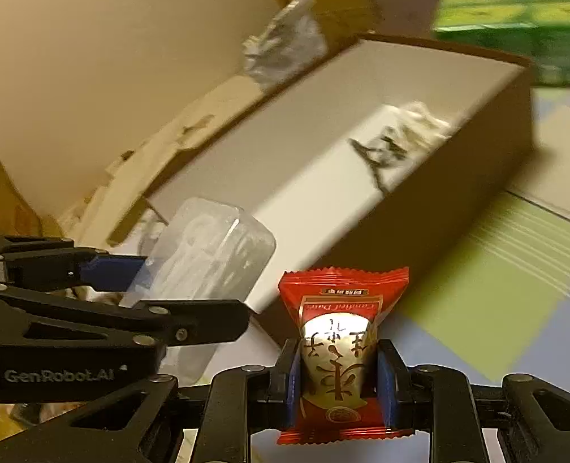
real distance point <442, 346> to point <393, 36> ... 35.3 centimetres
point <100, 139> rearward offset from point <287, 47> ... 37.6 centimetres
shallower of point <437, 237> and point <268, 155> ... Point <437, 237>
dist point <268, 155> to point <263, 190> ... 4.3 centimetres
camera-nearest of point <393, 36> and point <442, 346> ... Point <442, 346>
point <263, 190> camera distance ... 50.3 centimetres
